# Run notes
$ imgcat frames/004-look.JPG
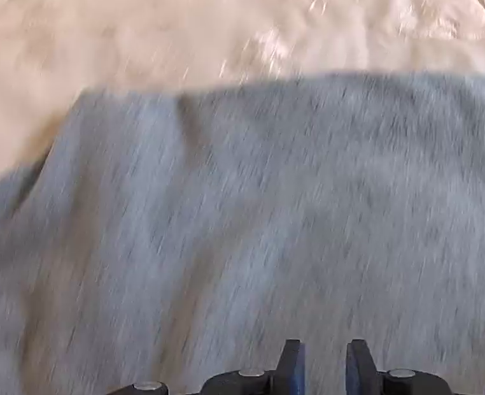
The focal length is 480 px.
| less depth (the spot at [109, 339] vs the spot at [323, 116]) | spot at [109, 339] |
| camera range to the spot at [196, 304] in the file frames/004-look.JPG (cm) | 22.2 |
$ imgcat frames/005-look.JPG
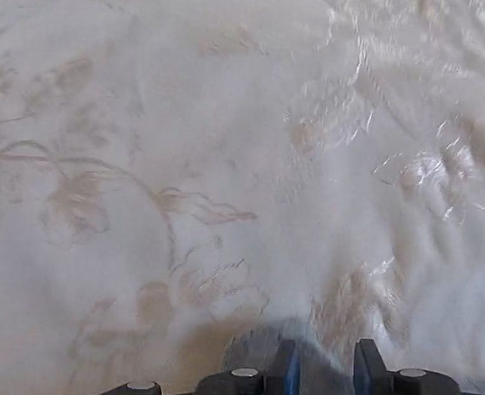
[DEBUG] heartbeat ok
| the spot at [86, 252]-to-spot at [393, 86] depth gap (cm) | 3.6 |
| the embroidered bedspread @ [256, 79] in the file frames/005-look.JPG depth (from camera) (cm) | 28.6 |
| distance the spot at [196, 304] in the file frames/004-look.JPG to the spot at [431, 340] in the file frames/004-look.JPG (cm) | 11.5 |
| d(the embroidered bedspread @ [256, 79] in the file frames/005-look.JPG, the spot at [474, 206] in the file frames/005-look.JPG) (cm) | 14.9 |
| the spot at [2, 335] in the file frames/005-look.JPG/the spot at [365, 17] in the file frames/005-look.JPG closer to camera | spot at [2, 335] in the file frames/005-look.JPG |
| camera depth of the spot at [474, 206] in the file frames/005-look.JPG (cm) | 22.0 |
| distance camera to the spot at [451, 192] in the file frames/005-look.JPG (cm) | 22.6 |
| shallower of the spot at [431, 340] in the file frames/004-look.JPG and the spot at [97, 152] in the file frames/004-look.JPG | spot at [431, 340] in the file frames/004-look.JPG |
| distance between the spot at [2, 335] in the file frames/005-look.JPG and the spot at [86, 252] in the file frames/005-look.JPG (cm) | 6.4 |
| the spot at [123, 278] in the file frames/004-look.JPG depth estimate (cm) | 22.9 |
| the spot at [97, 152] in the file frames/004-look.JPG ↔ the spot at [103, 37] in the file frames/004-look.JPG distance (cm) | 13.0 |
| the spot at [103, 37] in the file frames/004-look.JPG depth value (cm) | 33.7 |
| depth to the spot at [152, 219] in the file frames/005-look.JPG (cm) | 23.9 |
